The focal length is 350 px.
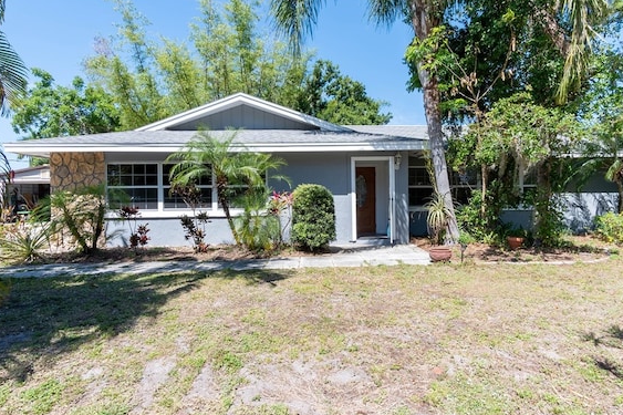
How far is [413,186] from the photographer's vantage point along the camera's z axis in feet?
38.1

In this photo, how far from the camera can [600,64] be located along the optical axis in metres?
8.12

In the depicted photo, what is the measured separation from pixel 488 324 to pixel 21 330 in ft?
19.2

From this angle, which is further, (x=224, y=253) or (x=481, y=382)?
(x=224, y=253)

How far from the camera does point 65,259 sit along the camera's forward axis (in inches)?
345

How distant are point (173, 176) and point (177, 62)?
608 inches

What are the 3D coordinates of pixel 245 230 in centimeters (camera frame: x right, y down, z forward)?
(-163, 57, 885)

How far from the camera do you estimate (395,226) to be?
33.4 feet

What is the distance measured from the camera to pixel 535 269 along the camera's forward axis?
7041 millimetres

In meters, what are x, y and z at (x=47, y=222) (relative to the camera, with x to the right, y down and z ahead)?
(-6.29, 0.36, 8.70)

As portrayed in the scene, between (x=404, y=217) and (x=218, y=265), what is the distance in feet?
17.6

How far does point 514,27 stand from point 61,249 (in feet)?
42.8

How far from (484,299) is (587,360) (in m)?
1.81

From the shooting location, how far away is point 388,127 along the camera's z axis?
1450 centimetres

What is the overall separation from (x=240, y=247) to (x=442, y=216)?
516 centimetres

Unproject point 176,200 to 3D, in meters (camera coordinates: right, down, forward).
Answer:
(-3.92, -0.20, 10.46)

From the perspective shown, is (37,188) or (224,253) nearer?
(224,253)

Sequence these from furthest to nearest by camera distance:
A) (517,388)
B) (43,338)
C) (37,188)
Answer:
(37,188) → (43,338) → (517,388)

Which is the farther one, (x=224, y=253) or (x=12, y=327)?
(x=224, y=253)

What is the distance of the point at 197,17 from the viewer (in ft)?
75.4

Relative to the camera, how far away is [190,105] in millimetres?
23137

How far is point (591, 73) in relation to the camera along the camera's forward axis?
8400mm

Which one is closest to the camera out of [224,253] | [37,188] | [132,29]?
[224,253]
